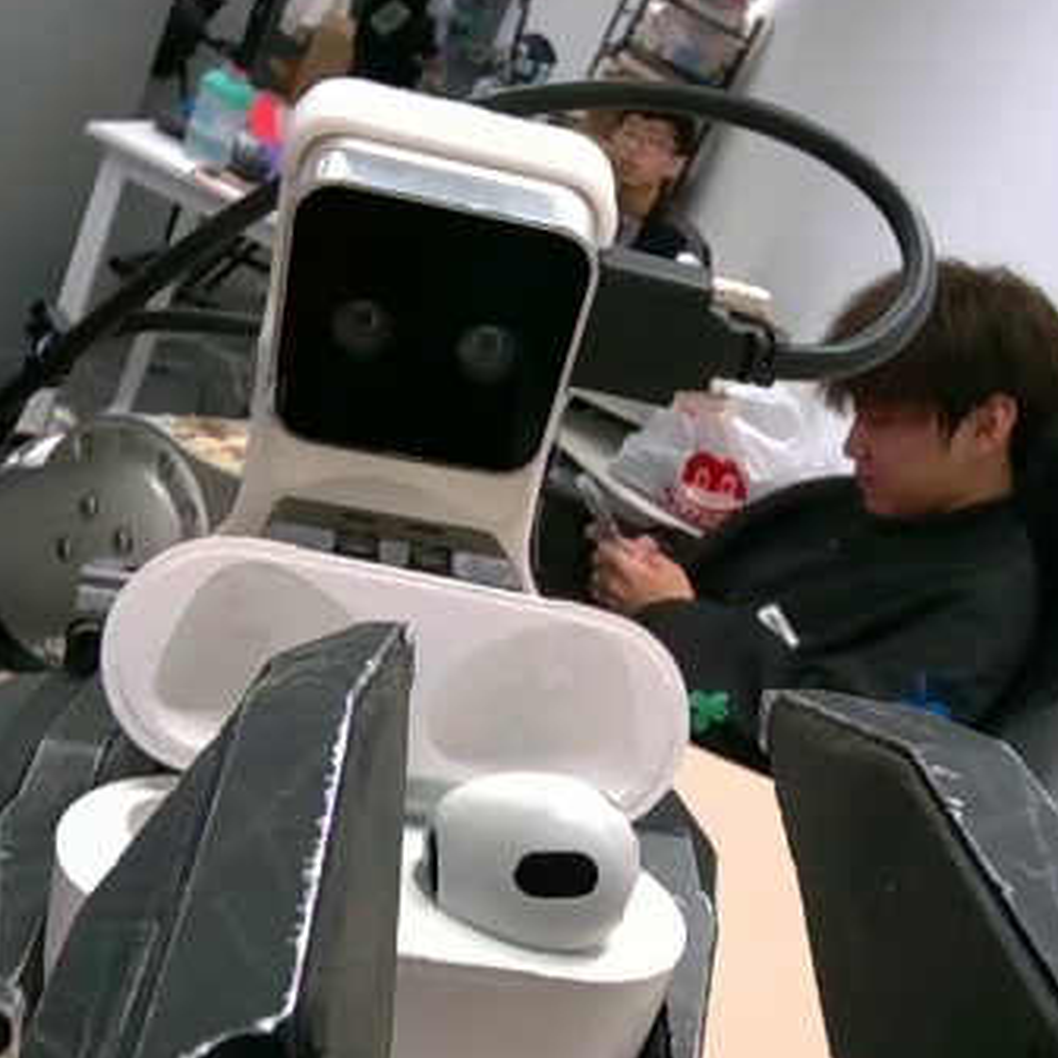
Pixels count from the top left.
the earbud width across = 2 centimetres
